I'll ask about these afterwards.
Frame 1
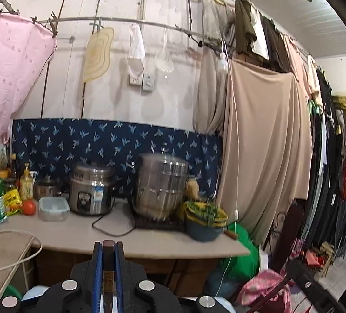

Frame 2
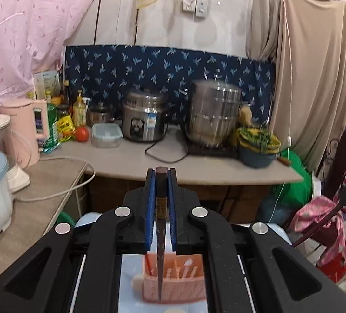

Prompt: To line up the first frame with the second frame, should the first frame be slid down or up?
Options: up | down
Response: up

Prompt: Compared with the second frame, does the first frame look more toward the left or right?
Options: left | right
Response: right

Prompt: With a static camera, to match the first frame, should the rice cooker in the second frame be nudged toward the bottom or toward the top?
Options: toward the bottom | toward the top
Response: toward the bottom

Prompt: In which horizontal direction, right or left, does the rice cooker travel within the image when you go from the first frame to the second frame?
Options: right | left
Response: right

